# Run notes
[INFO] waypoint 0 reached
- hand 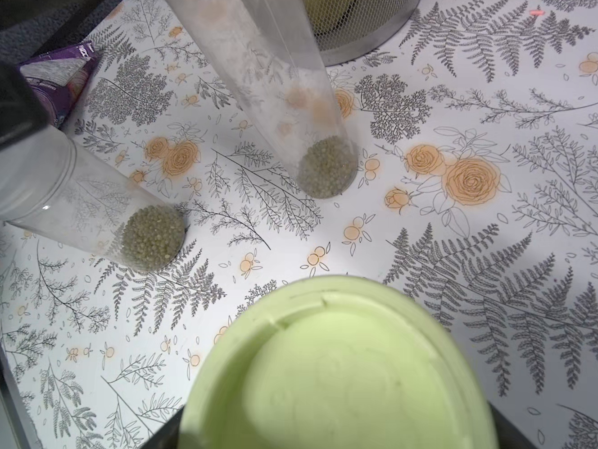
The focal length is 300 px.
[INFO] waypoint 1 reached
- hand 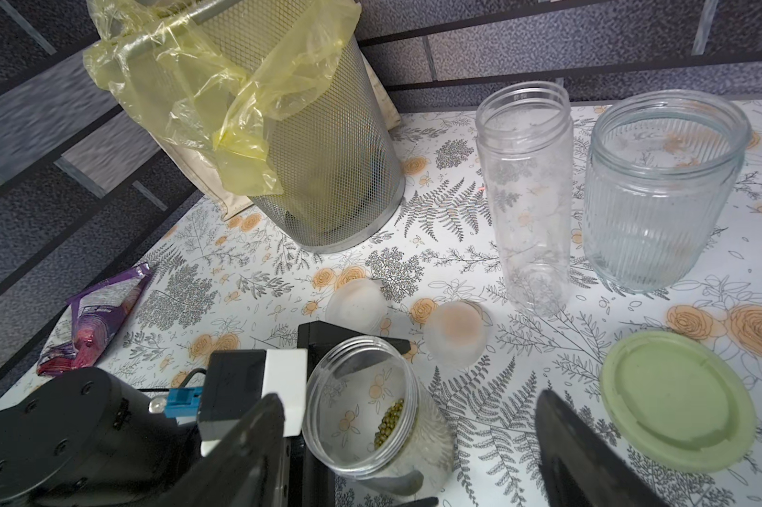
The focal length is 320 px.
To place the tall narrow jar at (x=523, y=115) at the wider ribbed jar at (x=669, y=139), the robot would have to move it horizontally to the right in the image.
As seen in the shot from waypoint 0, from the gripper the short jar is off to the left.
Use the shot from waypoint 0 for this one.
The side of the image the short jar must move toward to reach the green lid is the right.
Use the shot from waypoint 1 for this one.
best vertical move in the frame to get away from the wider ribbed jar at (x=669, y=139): down
